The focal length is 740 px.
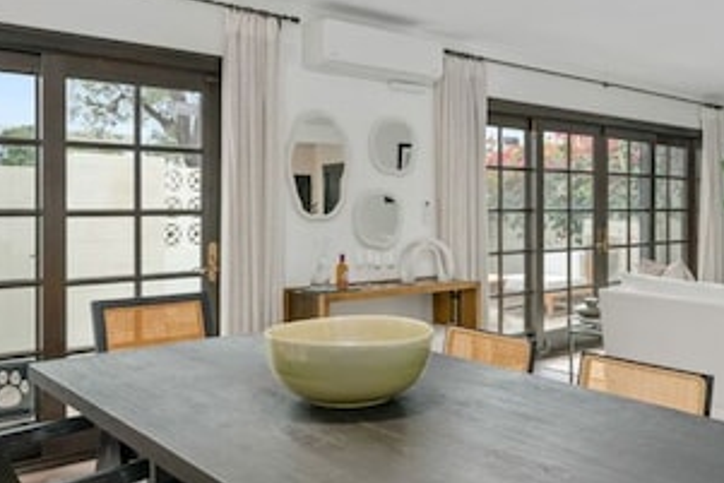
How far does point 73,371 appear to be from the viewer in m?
2.23

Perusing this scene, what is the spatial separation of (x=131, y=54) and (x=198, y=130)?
1.68 ft

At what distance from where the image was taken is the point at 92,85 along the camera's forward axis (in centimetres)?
387

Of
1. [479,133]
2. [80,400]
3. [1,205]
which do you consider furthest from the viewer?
[479,133]

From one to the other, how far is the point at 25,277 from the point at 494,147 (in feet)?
10.5

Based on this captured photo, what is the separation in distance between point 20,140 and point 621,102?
462cm

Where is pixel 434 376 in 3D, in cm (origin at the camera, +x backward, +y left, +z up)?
(-201, -20, -36)

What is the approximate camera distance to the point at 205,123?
13.7 feet

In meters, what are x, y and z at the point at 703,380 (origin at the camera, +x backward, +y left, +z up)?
(-1.74, -0.85, -0.35)

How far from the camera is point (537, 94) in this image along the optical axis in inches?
220

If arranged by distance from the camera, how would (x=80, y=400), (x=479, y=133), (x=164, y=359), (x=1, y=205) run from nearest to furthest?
(x=80, y=400) < (x=164, y=359) < (x=1, y=205) < (x=479, y=133)

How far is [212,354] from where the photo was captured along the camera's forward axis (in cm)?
237

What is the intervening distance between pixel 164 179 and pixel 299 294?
93 cm

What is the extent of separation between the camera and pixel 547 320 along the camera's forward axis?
5.84 metres

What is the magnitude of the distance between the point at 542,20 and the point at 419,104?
3.20 ft

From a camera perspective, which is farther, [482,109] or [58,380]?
[482,109]

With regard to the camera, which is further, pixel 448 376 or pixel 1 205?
pixel 1 205

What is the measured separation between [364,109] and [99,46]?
156cm

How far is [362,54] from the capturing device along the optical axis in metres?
4.40

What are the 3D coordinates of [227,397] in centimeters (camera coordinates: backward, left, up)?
(-186, 31, -37)

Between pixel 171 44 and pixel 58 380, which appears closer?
pixel 58 380

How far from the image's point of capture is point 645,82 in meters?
6.40

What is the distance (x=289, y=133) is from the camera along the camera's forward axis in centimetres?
442
